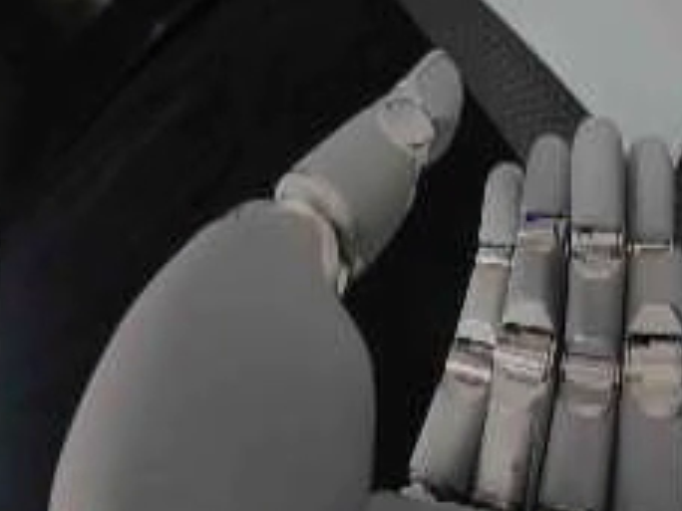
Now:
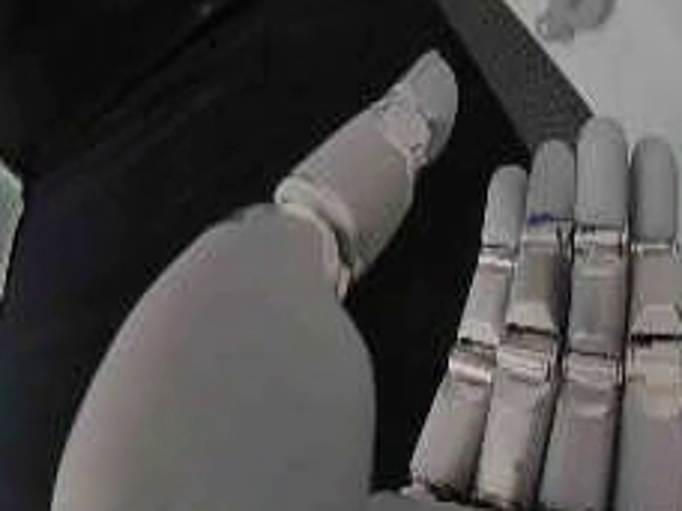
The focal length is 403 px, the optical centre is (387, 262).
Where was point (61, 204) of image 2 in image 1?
[36, 246]
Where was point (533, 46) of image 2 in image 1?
out of view
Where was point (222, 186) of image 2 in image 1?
[192, 198]
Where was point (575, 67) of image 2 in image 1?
[506, 3]
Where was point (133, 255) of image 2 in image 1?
[112, 282]
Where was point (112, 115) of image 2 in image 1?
[77, 148]
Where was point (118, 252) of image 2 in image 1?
[97, 282]
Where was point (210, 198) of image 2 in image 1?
[182, 211]
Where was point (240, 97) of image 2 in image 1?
[201, 106]
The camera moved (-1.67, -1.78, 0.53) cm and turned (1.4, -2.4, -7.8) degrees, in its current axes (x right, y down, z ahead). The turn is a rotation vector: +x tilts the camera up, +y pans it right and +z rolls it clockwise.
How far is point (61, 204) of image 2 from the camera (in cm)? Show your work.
Match in image 1: (36, 246)
Lens distortion: too large to triangulate
Depth ≈ 126.7 cm
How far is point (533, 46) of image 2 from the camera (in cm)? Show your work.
Match in image 1: out of view, so can't triangulate
Depth ≈ 29.9 cm
